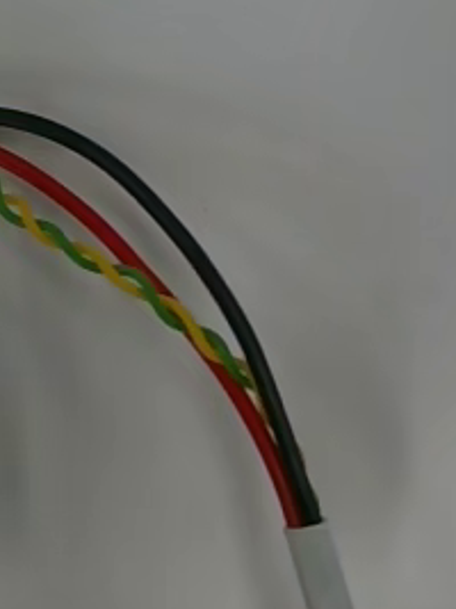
Could you estimate how far the surface at (263, 236) is from the camera? Use a full sentence.
Answer: Measured from the camera, the surface at (263, 236) is 105 mm away.
What distance is the surface at (169, 206) from the camera at? Use a full sentence.
Answer: The camera's distance to the surface at (169, 206) comes out to 103 mm.
Not the pixel distance, the real one: how far is the surface at (197, 270) from the surface at (172, 461)? Use a full sentence.
Answer: distance from the surface at (197, 270) to the surface at (172, 461) is roughly 28 mm
So how far away from us is the surface at (292, 28) in this picture? Use a full sentence.
Answer: From the lens, the surface at (292, 28) is about 97 mm away.
